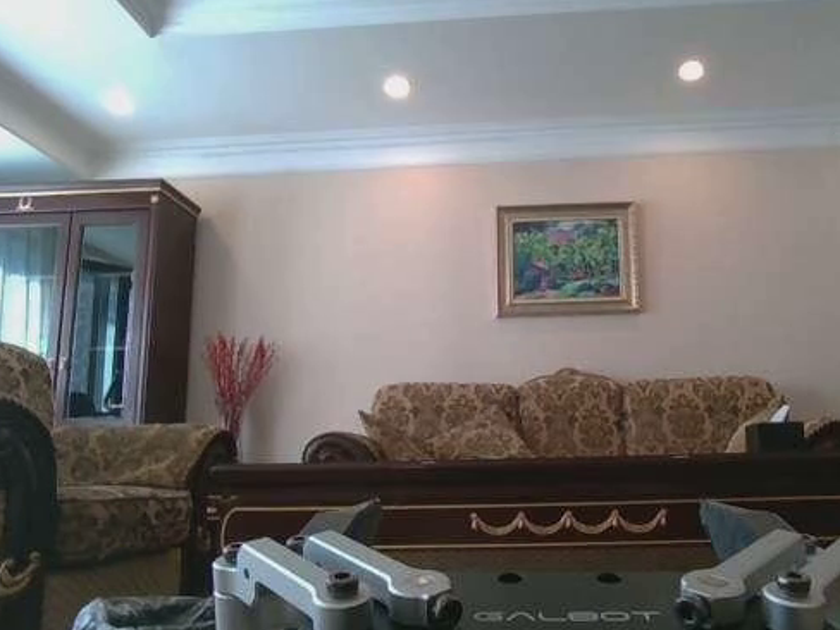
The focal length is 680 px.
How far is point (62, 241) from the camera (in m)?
3.602
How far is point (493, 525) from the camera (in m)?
1.582
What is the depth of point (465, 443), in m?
3.184
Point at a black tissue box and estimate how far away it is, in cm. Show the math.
Pixel: (765, 436)
Endpoints: (746, 437), (804, 437)
Size in pixels = 804 - 746 = 58 px
Physical size: about 14.6 cm
Depth = focal length * physical size / size in pixels = 680 * 14.6 / 58 = 171.2 cm
